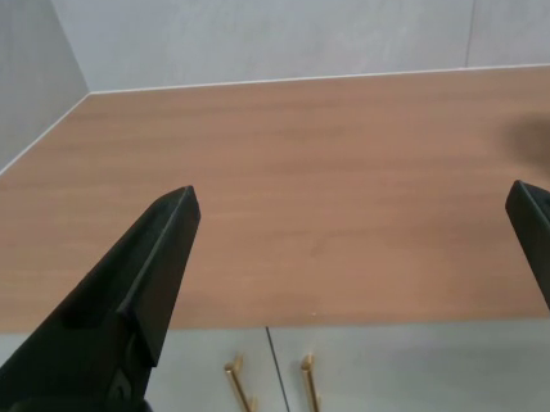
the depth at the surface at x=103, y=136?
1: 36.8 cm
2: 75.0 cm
2
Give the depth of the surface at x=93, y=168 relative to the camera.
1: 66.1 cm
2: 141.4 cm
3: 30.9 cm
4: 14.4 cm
1
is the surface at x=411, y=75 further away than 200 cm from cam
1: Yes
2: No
2
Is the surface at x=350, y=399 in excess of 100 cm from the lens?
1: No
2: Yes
1
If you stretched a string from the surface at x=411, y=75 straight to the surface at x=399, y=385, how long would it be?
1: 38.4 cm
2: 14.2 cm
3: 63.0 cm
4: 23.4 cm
3
